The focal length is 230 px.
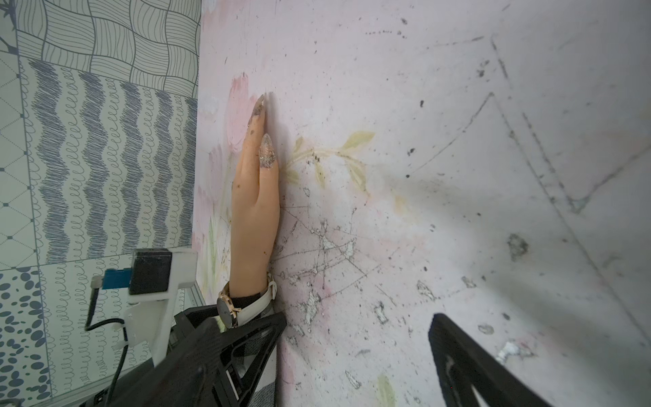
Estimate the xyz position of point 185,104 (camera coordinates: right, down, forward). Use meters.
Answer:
(-0.317, -0.205, 0.527)

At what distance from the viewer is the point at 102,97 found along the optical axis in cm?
43.9

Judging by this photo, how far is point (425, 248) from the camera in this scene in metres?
0.13

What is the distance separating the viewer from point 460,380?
80 millimetres

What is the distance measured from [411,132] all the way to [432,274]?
0.254 ft

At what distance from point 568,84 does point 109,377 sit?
936 mm

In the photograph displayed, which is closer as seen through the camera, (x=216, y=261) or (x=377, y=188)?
(x=377, y=188)

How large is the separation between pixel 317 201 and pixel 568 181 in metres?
0.15

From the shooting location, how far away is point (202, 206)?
496 millimetres

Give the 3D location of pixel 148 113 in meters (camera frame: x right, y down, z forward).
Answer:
(-0.375, -0.171, 0.490)

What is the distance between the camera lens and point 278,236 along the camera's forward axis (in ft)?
0.84

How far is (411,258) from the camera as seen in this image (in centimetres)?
13.7

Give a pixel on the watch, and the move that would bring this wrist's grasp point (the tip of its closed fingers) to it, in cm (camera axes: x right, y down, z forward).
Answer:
(227, 310), offset (-9.1, 4.8, 12.1)

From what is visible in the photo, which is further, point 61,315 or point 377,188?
point 61,315

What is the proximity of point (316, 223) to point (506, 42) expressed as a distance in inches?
6.30

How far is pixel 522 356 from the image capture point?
100 millimetres

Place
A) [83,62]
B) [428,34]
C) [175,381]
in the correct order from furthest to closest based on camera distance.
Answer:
[83,62] > [428,34] > [175,381]

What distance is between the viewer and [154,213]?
548 mm
